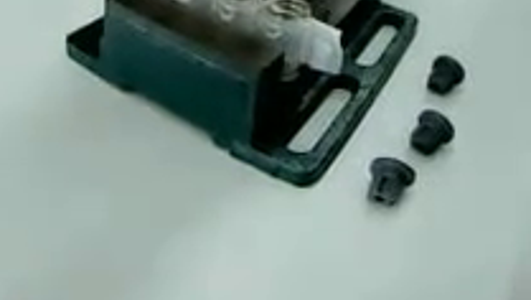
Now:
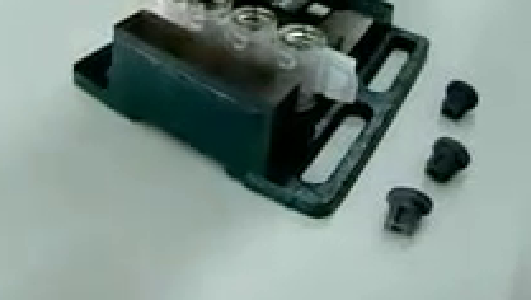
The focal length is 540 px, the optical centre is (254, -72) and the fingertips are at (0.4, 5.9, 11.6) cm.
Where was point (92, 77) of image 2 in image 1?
[84, 48]
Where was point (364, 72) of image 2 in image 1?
[351, 46]
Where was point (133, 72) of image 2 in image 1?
[124, 42]
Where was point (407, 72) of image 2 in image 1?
[395, 47]
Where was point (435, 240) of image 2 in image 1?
[419, 212]
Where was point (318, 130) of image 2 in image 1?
[305, 101]
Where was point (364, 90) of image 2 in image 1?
[351, 63]
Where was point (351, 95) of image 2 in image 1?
[337, 66]
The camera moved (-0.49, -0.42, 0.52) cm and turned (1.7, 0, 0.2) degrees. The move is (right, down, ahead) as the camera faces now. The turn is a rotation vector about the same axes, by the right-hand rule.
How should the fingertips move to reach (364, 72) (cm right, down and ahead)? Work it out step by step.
Same point in image 1: (351, 46)
Lens distortion: small
With the camera's turn undone = (351, 46) rotated by (-1.7, 0, -0.2) degrees = (352, 63)
Parallax in x = 352 - 364 = -12 px
Pixels from centre = 352 - 254 = 98 px
Depth = (focal length · move right - pixels from centre · move ahead) / parallax = (540 · (-0.49) - 98 · 0.52) / (-12) = (-264.6 - 50.96) / (-12) = -315.56 / (-12) = 26.3 cm
Right of the camera ≈ 5.6 cm
Down from the camera ≈ 7.3 cm
From the fingertips = (right, down, depth) - fingertips = (5.6, 7.3, 26.3) - (0.4, 5.9, 11.6) = (5.2, 1.4, 14.7) cm
Between the fingers? no
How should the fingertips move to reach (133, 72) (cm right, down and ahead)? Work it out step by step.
Same point in image 1: (124, 42)
Lens distortion: too large to triangulate
Estimated depth ≈ 21.9 cm
Right of the camera ≈ -5.1 cm
Down from the camera ≈ 6.1 cm
From the fingertips = (right, down, depth) - fingertips = (-5.1, 6.1, 21.9) - (0.4, 5.9, 11.6) = (-5.5, 0.2, 10.3) cm
Between the fingers? no
